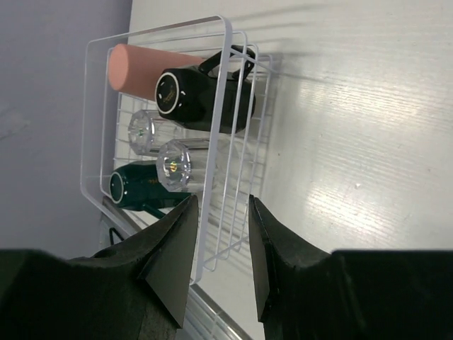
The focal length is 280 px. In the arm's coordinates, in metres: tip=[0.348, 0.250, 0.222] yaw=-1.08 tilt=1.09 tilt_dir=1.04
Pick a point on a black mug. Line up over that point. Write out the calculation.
Black mug: pixel (186, 88)
Going straight down, the gripper lands at: (368, 183)
Offset right in the picture: about -0.145 m
Offset up in the picture: about 0.104 m
Picture right, in the arm's axes = (cos(yaw), sin(yaw)) = (cos(-1.08), sin(-1.08)) = (0.471, -0.882)
Picture up, in the arm's axes = (-sin(yaw), cos(yaw)) = (0.882, 0.471)
Move = offset right * picture right + offset up * picture up = -0.145 * (0.471, -0.882) + 0.104 * (0.882, 0.471) = (0.023, 0.177) m
New position = tip + move = (0.348, 0.250) + (0.023, 0.177) = (0.371, 0.427) m
Distance to move = sqrt(0.023^2 + 0.177^2) = 0.178 m
Lined up to begin with (within 0.02 m)? 0.178 >= 0.02, so no
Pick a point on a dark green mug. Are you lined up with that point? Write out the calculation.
Dark green mug: pixel (137, 190)
Going straight down, the gripper lands at: (368, 183)
Offset right in the picture: about -0.274 m
Offset up in the picture: about -0.018 m
Picture right, in the arm's axes = (cos(yaw), sin(yaw)) = (cos(-1.08), sin(-1.08)) = (0.471, -0.882)
Picture up, in the arm's axes = (-sin(yaw), cos(yaw)) = (0.882, 0.471)
Move = offset right * picture right + offset up * picture up = -0.274 * (0.471, -0.882) + (-0.018) * (0.882, 0.471) = (-0.145, 0.233) m
New position = tip + move = (0.348, 0.250) + (-0.145, 0.233) = (0.203, 0.483) m
Distance to move = sqrt((-0.145)^2 + 0.233^2) = 0.274 m
Lined up (within 0.02 m)? 0.274 >= 0.02, so no
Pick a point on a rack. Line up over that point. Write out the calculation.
Rack: pixel (203, 37)
Going straight down, the gripper lands at: (368, 183)
Offset right in the picture: about -0.265 m
Offset up in the picture: about 0.237 m
Picture right, in the arm's axes = (cos(yaw), sin(yaw)) = (cos(-1.08), sin(-1.08)) = (0.471, -0.882)
Picture up, in the arm's axes = (-sin(yaw), cos(yaw)) = (0.882, 0.471)
Move = offset right * picture right + offset up * picture up = -0.265 * (0.471, -0.882) + 0.237 * (0.882, 0.471) = (0.084, 0.345) m
New position = tip + move = (0.348, 0.250) + (0.084, 0.345) = (0.432, 0.595) m
Distance to move = sqrt(0.084^2 + 0.345^2) = 0.355 m
Lined up to begin with (within 0.02 m)? 0.355 >= 0.02, so no
